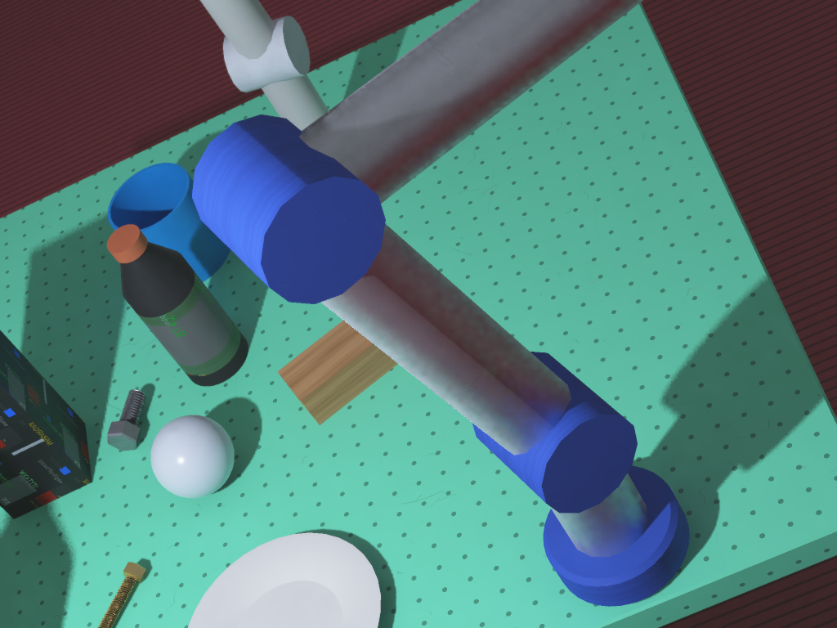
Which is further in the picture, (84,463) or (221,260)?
(221,260)

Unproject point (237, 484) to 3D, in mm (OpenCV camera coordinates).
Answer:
(-146, 137, 1487)

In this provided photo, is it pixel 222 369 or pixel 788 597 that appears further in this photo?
pixel 788 597

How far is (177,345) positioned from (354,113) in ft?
1.901

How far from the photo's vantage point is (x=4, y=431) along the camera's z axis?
1.493 m

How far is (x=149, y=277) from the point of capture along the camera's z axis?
1.484 m

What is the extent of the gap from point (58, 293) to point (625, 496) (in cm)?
70.8

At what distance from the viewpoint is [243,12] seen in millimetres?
1519

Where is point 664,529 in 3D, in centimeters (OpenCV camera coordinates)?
(16.7, 14.6, 125.2)

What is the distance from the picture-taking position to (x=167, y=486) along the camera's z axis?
1.463 metres

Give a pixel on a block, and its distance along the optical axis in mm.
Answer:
(335,370), 1473 mm

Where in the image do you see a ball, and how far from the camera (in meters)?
(192, 456), 1.446 meters

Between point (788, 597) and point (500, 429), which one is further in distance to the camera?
point (788, 597)

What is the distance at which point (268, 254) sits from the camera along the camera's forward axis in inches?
37.35

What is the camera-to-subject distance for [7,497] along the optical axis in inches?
60.85

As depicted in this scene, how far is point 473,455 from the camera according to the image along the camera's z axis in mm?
1407

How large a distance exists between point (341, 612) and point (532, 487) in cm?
25.2

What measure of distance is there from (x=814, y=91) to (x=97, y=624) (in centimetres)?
131.9

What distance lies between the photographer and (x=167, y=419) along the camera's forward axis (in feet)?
5.142
